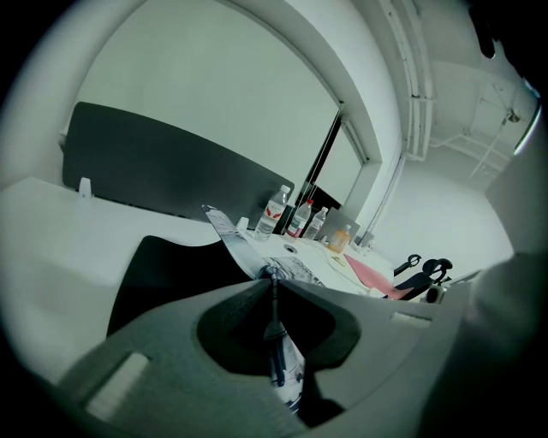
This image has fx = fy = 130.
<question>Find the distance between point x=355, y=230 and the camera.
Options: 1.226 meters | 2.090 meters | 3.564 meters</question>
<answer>1.226 meters</answer>
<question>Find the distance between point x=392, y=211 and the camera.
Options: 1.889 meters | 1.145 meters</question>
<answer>1.889 meters</answer>
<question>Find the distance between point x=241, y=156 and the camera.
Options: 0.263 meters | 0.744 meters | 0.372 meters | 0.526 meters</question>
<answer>0.372 meters</answer>
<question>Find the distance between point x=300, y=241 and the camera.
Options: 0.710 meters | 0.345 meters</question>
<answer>0.710 meters</answer>
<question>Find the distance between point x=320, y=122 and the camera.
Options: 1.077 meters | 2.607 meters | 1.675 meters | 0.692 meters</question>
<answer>0.692 meters</answer>
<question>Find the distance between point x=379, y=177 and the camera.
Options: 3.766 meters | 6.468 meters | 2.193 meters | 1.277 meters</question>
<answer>1.277 meters</answer>
